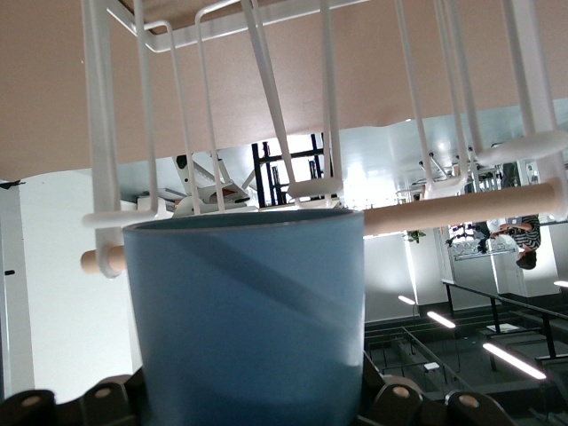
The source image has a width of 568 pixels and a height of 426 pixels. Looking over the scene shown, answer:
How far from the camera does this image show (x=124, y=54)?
278 mm

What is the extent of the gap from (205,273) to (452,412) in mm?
81

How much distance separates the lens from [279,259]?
8.3 cm

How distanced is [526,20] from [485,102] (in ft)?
1.50

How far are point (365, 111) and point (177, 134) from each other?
26.3 centimetres

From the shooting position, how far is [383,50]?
330 mm

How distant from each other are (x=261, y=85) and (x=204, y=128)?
0.412 feet

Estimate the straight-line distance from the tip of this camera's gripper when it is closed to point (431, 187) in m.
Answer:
0.12

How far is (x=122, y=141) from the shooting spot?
0.46m

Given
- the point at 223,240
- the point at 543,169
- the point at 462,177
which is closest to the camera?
the point at 223,240

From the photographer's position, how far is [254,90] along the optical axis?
0.38 metres

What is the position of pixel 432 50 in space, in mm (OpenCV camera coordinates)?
(145, -166, 339)

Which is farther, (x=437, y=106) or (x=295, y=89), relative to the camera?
(x=437, y=106)

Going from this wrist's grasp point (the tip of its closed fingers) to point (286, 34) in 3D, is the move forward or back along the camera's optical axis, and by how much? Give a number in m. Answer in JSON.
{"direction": "forward", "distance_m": 0.116}

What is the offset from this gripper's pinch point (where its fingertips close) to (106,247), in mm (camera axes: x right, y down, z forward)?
(-81, -47, 10)

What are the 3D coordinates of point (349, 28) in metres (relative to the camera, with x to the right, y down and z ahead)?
(0.053, -0.159, 0.288)

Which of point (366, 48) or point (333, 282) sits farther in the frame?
point (366, 48)

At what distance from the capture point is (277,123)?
174mm

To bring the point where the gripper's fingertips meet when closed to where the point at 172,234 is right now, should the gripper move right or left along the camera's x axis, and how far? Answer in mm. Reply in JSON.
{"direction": "left", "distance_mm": 17}

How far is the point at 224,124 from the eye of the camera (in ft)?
1.51

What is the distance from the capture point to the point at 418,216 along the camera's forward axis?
15.5cm

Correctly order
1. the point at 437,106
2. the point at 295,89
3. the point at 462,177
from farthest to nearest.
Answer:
1. the point at 437,106
2. the point at 295,89
3. the point at 462,177

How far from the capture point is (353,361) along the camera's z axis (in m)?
0.10

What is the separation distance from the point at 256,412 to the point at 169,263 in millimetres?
43

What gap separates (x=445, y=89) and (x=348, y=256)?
433 mm

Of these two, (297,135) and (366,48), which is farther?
(297,135)

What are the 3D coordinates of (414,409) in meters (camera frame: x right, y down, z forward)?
(0.038, 0.056, 0.100)
